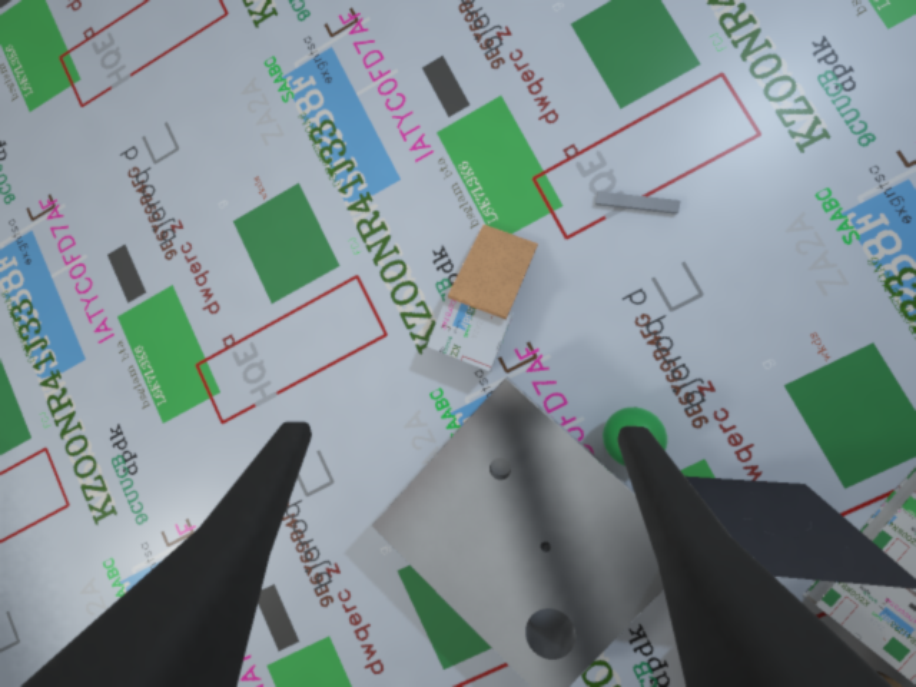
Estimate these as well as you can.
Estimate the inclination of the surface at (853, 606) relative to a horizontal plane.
0°
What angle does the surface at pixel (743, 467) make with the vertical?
90°
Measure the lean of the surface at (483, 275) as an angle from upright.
66°
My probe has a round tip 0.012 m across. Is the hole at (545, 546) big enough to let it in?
no
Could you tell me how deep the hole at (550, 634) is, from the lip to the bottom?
0.035 m
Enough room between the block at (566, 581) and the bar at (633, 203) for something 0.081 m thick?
yes
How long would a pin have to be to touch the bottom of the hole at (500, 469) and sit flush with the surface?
0.014 m
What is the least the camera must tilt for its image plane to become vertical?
82°
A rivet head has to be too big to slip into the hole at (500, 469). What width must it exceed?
0.015 m
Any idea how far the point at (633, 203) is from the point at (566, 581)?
0.276 m
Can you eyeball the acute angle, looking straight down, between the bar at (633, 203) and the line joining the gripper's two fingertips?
9°
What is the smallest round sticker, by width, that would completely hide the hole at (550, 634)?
0.033 m
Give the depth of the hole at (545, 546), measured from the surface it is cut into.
0.012 m
